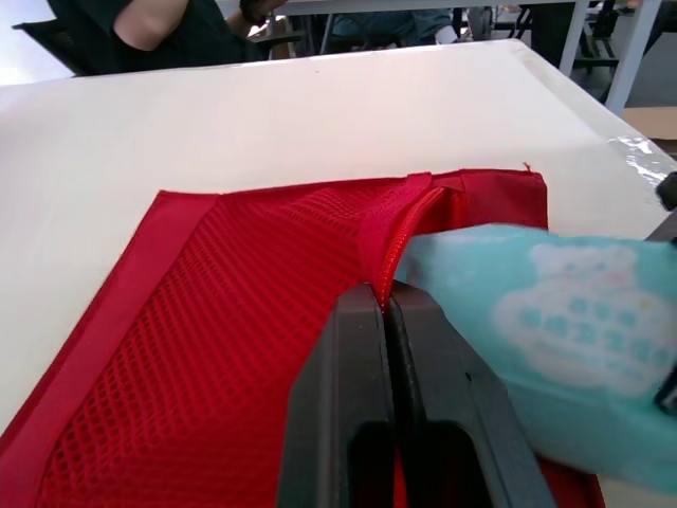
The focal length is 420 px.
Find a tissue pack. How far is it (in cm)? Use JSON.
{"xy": [551, 329], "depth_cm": 8.6}
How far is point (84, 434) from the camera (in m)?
0.129
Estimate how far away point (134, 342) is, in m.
0.155
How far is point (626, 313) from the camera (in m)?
0.082
